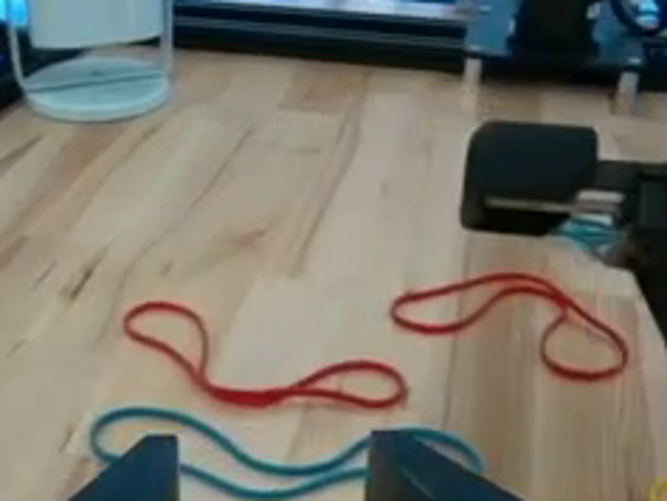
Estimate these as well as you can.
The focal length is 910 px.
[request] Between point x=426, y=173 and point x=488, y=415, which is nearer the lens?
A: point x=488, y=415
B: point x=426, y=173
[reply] A
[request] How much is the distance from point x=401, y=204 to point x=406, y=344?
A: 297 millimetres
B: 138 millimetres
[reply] B
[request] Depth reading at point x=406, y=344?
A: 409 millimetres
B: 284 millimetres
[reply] A
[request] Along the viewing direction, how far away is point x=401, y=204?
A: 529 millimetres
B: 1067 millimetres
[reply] A
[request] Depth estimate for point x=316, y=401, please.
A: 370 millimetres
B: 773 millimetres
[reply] A
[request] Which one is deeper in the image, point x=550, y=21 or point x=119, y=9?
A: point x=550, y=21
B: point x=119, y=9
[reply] A
